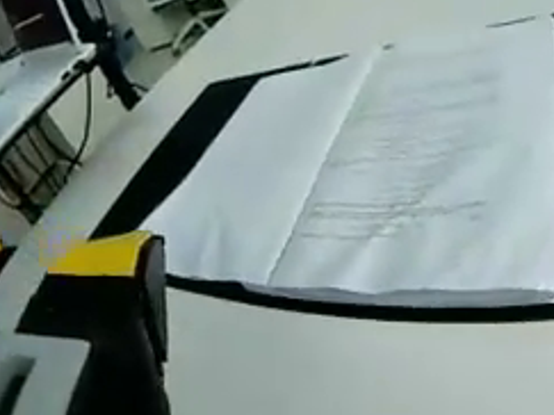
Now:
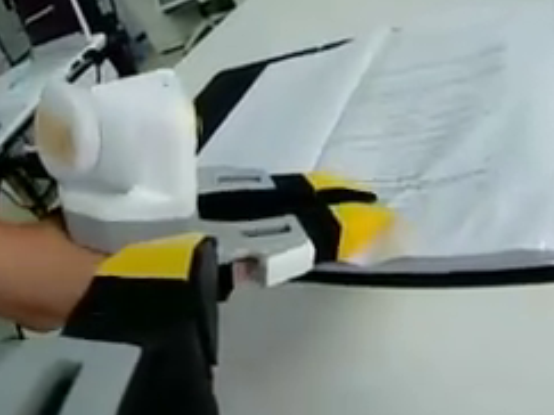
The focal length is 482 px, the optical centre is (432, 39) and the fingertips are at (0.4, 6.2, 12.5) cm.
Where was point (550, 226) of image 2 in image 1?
[547, 265]
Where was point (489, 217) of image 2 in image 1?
[486, 252]
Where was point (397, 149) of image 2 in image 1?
[392, 174]
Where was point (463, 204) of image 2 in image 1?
[460, 236]
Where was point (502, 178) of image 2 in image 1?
[499, 213]
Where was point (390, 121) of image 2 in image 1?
[385, 145]
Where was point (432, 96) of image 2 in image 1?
[427, 122]
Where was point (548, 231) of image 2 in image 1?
[545, 270]
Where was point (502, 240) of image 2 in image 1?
[500, 277]
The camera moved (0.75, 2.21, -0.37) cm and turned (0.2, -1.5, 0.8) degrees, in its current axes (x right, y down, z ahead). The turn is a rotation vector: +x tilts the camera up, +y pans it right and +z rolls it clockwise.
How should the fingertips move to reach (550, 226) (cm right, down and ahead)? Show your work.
Match in image 1: (547, 265)
Lens distortion: too large to triangulate
Depth ~ 23.0 cm
Right of the camera ~ 6.1 cm
Down from the camera ~ 9.6 cm
Offset = (right, down, depth) - fingertips = (6.1, 9.6, 23.0) - (0.4, 6.2, 12.5) = (5.7, 3.4, 10.5) cm
Between the fingers? no
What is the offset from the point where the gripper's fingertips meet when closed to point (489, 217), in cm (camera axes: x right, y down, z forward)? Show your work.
Match in image 1: (486, 252)
Lens distortion: too large to triangulate
Depth ~ 24.7 cm
Right of the camera ~ 3.1 cm
Down from the camera ~ 9.6 cm
Offset = (right, down, depth) - fingertips = (3.1, 9.6, 24.7) - (0.4, 6.2, 12.5) = (2.7, 3.4, 12.2) cm
Between the fingers? no
